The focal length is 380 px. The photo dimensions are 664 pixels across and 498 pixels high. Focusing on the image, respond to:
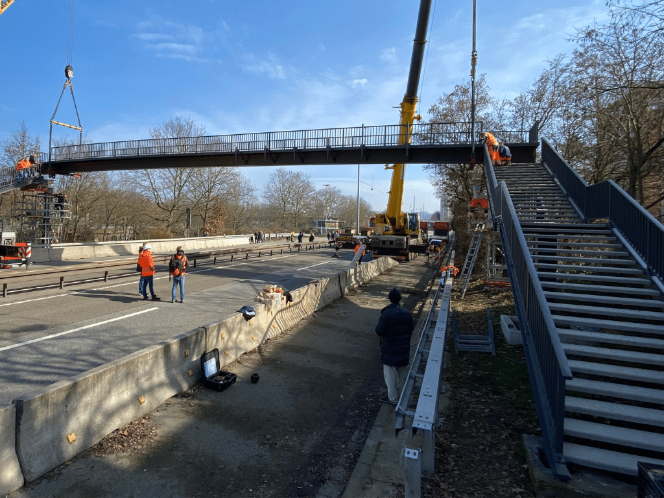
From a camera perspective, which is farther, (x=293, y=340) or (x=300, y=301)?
(x=300, y=301)

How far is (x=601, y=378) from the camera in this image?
612cm

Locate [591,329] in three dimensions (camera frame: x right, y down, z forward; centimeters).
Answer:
(491, 153, 724)

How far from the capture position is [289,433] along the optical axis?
5238 millimetres

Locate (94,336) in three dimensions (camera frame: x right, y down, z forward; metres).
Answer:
(-5.32, 1.97, 8.55)

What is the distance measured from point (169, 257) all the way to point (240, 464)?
80.7ft

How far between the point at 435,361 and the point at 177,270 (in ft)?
31.1

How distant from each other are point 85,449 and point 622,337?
24.2ft

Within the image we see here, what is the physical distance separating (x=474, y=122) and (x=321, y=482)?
16.5 m

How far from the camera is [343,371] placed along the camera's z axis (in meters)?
7.74

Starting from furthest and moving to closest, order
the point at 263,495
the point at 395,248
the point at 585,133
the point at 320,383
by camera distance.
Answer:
the point at 395,248 > the point at 585,133 > the point at 320,383 > the point at 263,495

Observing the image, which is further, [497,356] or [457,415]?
[497,356]

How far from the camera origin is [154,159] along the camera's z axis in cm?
2353

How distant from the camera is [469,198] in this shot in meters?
31.8

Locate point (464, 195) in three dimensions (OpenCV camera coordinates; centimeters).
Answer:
(1220, -492, 3516)

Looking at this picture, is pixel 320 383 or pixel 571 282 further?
pixel 571 282

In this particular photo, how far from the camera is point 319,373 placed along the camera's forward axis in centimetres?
755

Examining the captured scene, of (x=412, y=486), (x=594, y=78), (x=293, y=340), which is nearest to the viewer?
(x=412, y=486)

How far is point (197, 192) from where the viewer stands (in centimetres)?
4712

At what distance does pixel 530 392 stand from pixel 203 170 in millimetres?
45993

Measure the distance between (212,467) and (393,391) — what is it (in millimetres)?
2826

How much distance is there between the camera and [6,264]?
717 inches

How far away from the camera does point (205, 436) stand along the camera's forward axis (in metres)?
4.98
